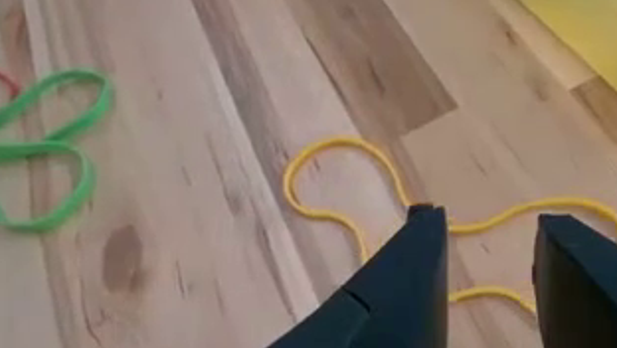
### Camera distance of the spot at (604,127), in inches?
9.6 inches.

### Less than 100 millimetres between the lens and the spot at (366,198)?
No.

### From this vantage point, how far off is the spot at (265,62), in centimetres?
31.9 centimetres.

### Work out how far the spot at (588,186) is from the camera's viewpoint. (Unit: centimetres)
23.5 centimetres.

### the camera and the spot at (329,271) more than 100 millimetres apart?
Yes.

